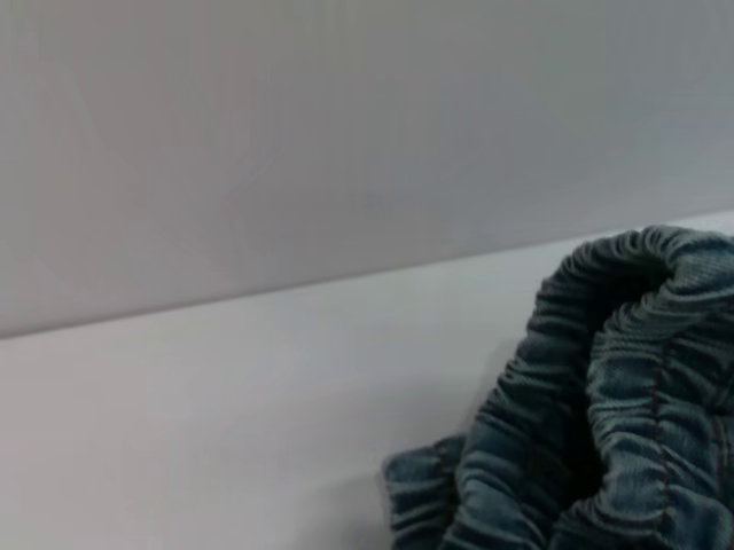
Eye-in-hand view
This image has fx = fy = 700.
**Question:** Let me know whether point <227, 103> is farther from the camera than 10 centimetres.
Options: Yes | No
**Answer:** Yes

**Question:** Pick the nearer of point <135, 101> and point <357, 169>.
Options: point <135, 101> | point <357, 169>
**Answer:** point <135, 101>

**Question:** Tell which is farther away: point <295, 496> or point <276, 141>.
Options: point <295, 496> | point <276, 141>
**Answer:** point <276, 141>

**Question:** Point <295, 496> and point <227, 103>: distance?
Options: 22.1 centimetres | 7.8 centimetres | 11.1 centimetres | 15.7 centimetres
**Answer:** 15.7 centimetres

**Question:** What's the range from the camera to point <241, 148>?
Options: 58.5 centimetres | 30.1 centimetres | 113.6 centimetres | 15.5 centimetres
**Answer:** 30.1 centimetres

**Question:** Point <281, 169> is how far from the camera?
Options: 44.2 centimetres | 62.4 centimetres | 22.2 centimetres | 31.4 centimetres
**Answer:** 31.4 centimetres

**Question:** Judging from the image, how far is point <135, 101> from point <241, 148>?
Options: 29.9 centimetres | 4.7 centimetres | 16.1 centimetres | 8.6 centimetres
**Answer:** 4.7 centimetres

